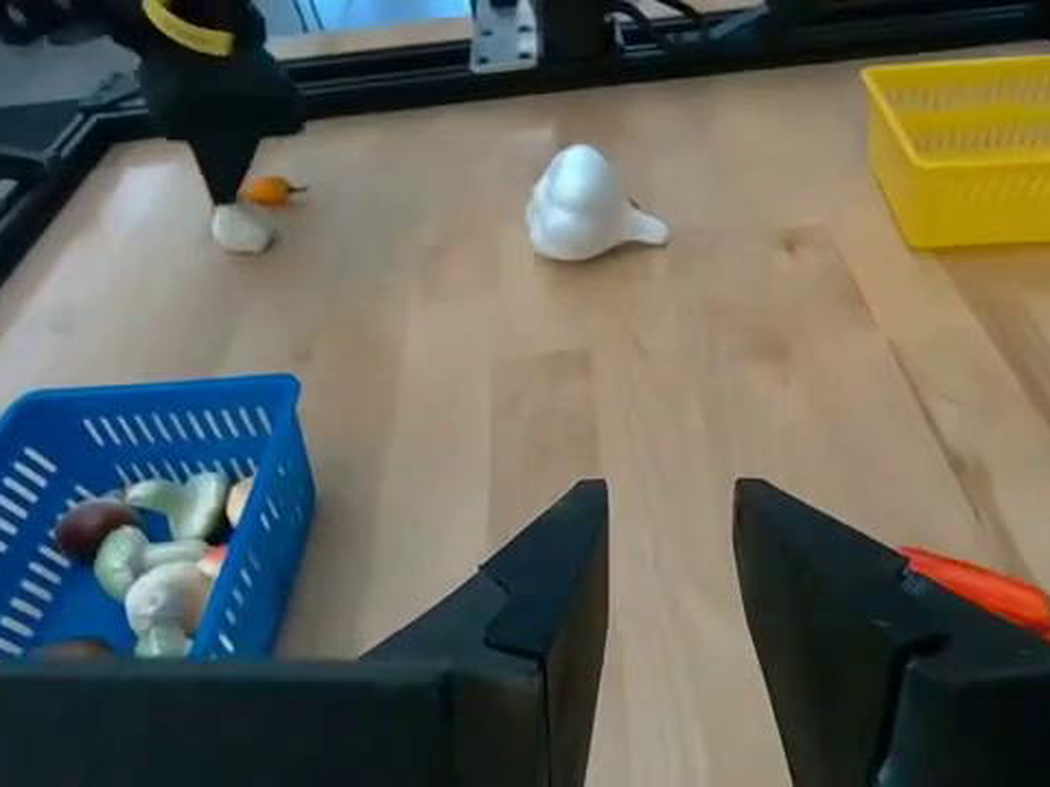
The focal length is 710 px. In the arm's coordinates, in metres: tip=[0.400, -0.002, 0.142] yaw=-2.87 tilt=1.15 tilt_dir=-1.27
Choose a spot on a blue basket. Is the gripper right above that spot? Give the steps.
Blue basket: pixel (101, 525)
Going straight down, the gripper lands: below the image
Offset right in the image ≈ -0.211 m
Offset up in the image ≈ 0.092 m
Image right, in the arm's axes = (cos(yaw), sin(yaw)) = (cos(-2.87), sin(-2.87)) = (-0.963, -0.268)
Image up, in the arm's axes = (-sin(yaw), cos(yaw)) = (0.268, -0.963)
Move = offset right · image right + offset up · image up = -0.211 · (-0.963, -0.268) + 0.092 · (0.268, -0.963) = (0.228, -0.032) m
Target = tip + move = (0.400, -0.002) + (0.228, -0.032) = (0.628, -0.034) m
Length of the move = √(0.228² + (-0.032)²) = 0.230 m
Lined up (within 0.02 m)? 0.230 ≥ 0.02, so no
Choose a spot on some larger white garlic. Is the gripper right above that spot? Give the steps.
Larger white garlic: pixel (585, 202)
Going straight down, the gripper lands: below the image
Offset right in the image ≈ -0.030 m
Offset up in the image ≈ 0.263 m
Image right, in the arm's axes = (cos(yaw), sin(yaw)) = (cos(-2.87), sin(-2.87)) = (-0.963, -0.268)
Image up, in the arm's axes = (-sin(yaw), cos(yaw)) = (0.268, -0.963)
Move = offset right · image right + offset up · image up = -0.030 · (-0.963, -0.268) + 0.263 · (0.268, -0.963) = (0.099, -0.245) m
Target = tip + move = (0.400, -0.002) + (0.099, -0.245) = (0.499, -0.247) m
Length of the move = √(0.099² + (-0.245)²) = 0.264 m
Lined up (within 0.02 m)? 0.264 ≥ 0.02, so no
